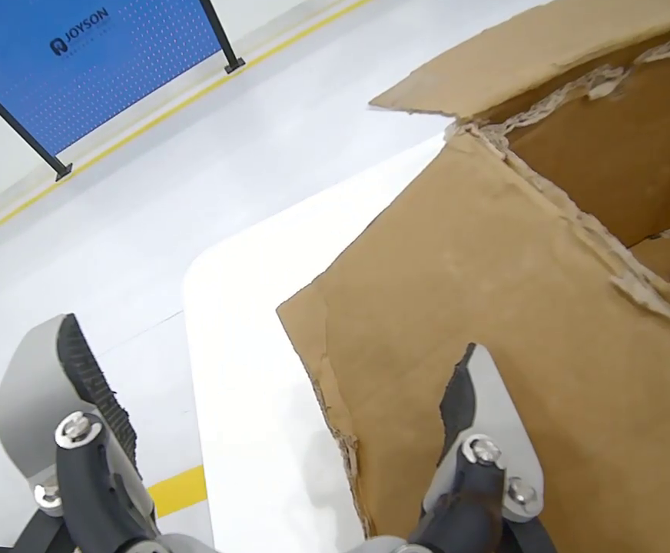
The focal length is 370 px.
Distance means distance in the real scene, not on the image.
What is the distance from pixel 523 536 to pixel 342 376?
0.09 m

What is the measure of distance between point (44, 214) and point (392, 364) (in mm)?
2793

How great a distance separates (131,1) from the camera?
7.011ft

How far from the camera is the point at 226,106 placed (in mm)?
2226

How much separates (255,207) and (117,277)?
0.71 m

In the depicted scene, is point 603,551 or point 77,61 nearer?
point 603,551

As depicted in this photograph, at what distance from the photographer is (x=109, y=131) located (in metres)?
2.50

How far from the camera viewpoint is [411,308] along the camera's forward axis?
5.94 inches

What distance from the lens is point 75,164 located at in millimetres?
2462

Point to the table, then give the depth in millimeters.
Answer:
(235, 375), 304 millimeters

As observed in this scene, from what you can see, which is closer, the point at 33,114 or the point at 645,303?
the point at 645,303

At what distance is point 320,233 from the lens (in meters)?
0.39

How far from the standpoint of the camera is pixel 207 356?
0.32 metres

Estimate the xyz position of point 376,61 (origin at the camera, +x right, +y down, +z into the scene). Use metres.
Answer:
(0.203, -1.071, 2.024)

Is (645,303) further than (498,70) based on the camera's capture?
No

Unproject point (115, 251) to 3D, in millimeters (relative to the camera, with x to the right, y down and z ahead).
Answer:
(-1067, -136, 1685)

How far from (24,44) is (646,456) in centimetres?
305.2

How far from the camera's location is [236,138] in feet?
6.49
